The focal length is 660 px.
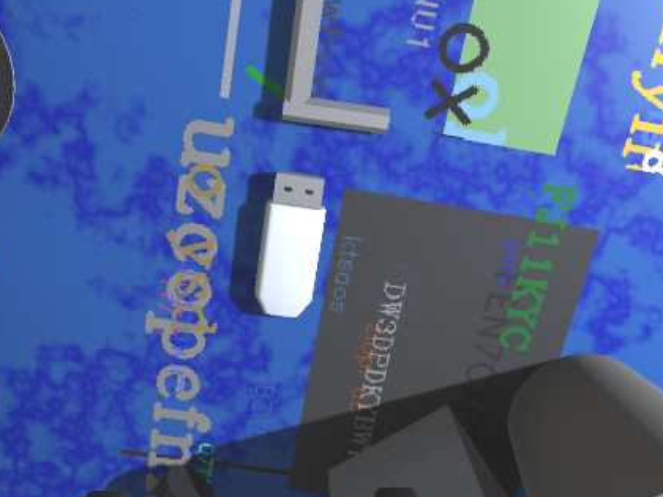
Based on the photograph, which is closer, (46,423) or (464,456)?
(464,456)

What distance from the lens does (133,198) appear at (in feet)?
0.64

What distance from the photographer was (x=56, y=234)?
0.652 feet

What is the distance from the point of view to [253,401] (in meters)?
0.22

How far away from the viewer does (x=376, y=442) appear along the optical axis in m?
0.23

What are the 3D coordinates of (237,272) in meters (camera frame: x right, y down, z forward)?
(-0.029, 0.007, 0.205)

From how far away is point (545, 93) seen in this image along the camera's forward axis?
0.19 m

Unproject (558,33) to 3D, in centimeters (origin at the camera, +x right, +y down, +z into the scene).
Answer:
(6.3, -6.0, 18.8)

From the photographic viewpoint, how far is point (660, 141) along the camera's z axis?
0.20 m

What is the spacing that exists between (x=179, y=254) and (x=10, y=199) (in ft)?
0.17

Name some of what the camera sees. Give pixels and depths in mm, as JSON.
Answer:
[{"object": "plug", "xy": [291, 243], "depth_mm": 195}, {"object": "cube", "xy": [441, 488], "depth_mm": 190}, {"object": "hex key", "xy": [305, 62], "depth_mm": 181}, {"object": "cup", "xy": [616, 467], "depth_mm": 158}]

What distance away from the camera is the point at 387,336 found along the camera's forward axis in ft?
0.70

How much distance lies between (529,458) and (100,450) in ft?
0.46

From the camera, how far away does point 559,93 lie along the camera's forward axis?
193 mm

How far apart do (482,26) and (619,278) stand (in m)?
0.09
